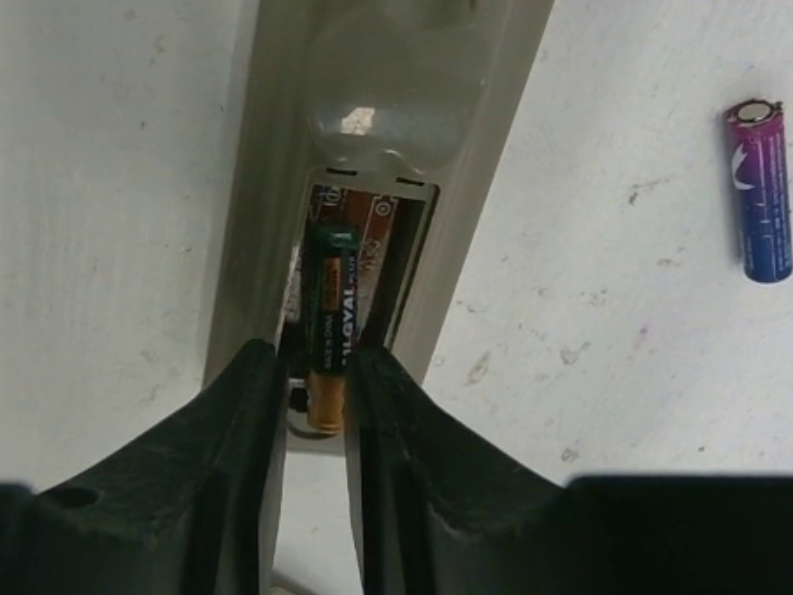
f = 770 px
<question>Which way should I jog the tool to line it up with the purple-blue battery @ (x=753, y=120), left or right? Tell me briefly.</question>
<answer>Right, I think.</answer>
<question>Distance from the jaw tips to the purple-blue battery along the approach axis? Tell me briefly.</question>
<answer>Something like 3.9 cm.</answer>
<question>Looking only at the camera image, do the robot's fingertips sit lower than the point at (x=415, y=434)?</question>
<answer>No.</answer>
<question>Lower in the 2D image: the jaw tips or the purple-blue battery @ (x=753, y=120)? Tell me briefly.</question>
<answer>The jaw tips are lower in the 2D image.</answer>
